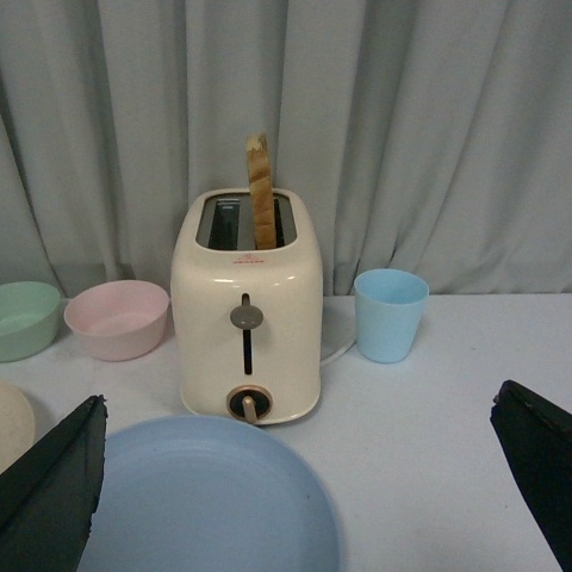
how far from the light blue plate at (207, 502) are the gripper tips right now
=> My estimate: 30.0 centimetres.
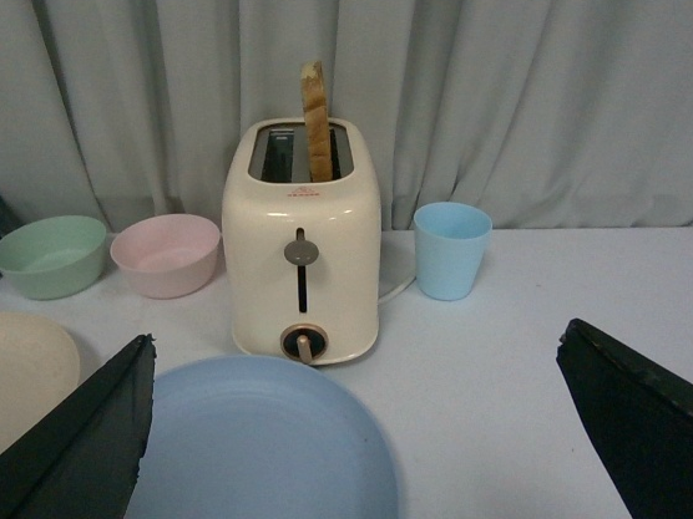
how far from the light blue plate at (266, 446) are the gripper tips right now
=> My estimate: 29.9 centimetres.
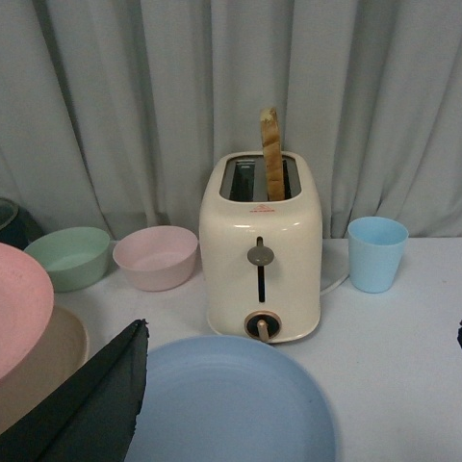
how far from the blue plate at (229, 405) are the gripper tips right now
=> My estimate: 29.9 centimetres.
